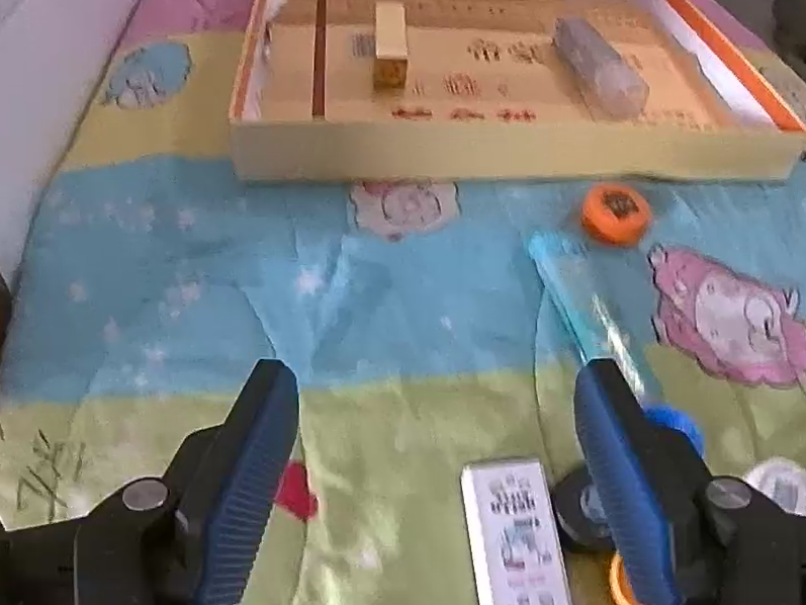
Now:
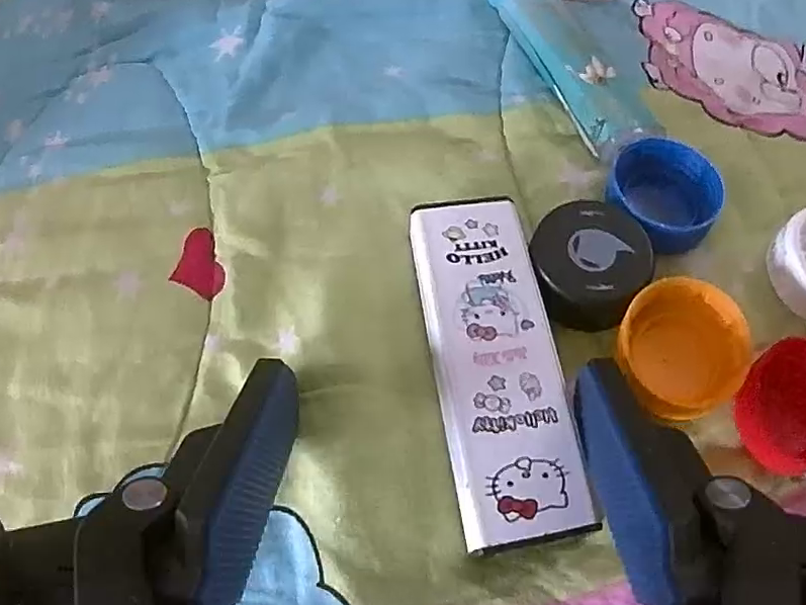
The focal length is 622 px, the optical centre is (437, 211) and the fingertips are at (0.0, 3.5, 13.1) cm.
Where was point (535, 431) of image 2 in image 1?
out of view
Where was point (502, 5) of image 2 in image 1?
[540, 261]
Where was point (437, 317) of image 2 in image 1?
[483, 551]
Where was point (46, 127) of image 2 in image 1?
[143, 337]
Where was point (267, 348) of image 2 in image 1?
[353, 562]
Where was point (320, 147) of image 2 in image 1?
[390, 396]
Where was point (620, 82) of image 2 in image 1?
[632, 343]
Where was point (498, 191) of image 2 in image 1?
[530, 449]
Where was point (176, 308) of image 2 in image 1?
[278, 525]
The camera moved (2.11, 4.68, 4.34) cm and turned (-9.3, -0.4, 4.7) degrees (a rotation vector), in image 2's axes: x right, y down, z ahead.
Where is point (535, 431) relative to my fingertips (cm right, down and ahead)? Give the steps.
Match in image 1: out of view, so can't triangulate
Estimated depth ≈ 11.2 cm
Right of the camera ≈ 1.9 cm
Down from the camera ≈ 4.2 cm
Offset = (right, down, depth) - fingertips = (1.9, 4.2, 11.2) - (0.0, 3.5, 13.1) = (1.9, 0.7, -1.9) cm
Between the fingers? yes
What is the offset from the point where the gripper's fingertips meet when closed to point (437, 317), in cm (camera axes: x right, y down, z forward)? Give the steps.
Match in image 1: (483, 551)
Lens distortion: too large to triangulate
Estimated depth ≈ 12.8 cm
Right of the camera = (x - centre x) · depth / focal length = (437 - 437) · 12.8 / 622 = 0.0 cm
Down from the camera = (y - centre y) · depth / focal length = (317 - 211) · 12.8 / 622 = 2.2 cm
Offset = (right, down, depth) - fingertips = (0.0, 2.2, 12.8) - (0.0, 3.5, 13.1) = (0.0, -1.3, -0.3) cm
Between the fingers? maybe
